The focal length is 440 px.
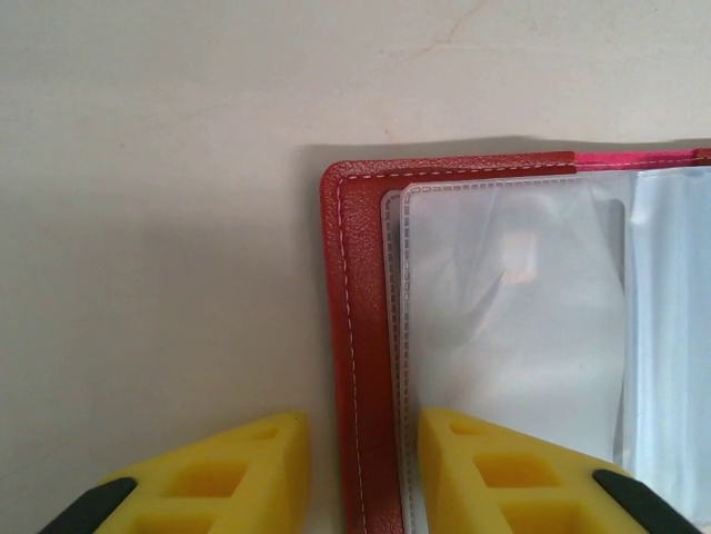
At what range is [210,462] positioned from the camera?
2.76 inches

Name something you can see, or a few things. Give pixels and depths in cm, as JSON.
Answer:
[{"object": "wallet", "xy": [361, 334], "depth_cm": 9.1}]

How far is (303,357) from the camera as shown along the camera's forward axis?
91 millimetres

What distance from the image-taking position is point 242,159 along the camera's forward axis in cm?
8.6

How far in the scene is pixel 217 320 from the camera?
0.086 m

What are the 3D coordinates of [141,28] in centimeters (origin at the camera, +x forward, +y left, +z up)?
(7.9, 3.9, 4.4)

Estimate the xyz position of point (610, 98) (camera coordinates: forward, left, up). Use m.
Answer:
(0.110, -0.065, 0.043)

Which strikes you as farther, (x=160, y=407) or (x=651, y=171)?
(x=651, y=171)

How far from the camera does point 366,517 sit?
0.313ft

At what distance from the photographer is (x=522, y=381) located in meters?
0.102

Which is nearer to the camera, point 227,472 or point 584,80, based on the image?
point 227,472

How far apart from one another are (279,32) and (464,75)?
0.137 ft

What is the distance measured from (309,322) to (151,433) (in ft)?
0.121

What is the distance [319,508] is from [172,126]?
8.4 cm

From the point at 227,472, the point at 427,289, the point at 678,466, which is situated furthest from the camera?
the point at 678,466

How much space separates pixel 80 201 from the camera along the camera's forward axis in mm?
78

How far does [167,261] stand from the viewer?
83 mm
